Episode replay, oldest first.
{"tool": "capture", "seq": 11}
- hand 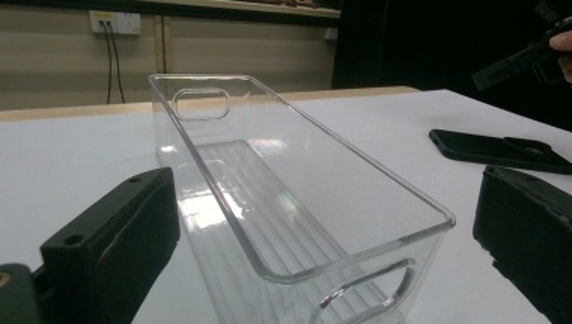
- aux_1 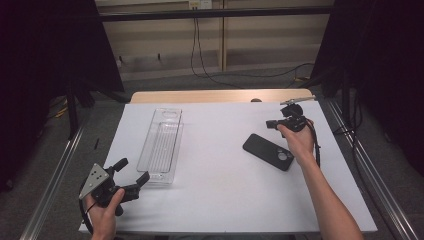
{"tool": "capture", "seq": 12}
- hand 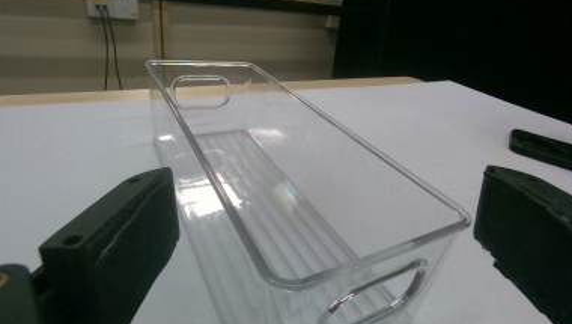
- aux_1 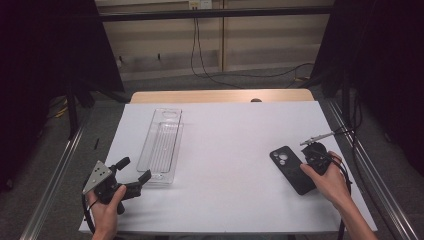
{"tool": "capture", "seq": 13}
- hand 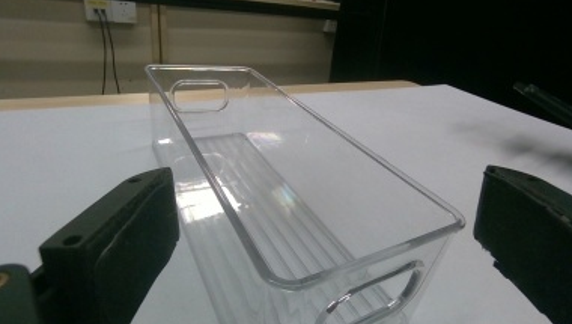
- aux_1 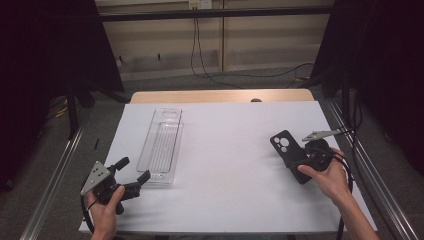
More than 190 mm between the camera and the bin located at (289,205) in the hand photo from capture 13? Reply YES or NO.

YES

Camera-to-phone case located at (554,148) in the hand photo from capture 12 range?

407 mm

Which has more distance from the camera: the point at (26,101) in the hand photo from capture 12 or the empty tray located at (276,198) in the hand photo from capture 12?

the point at (26,101) in the hand photo from capture 12

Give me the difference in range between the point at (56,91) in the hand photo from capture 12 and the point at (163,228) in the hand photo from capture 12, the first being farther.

1201 mm

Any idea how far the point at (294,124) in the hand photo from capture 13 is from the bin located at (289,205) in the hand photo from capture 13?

64 mm

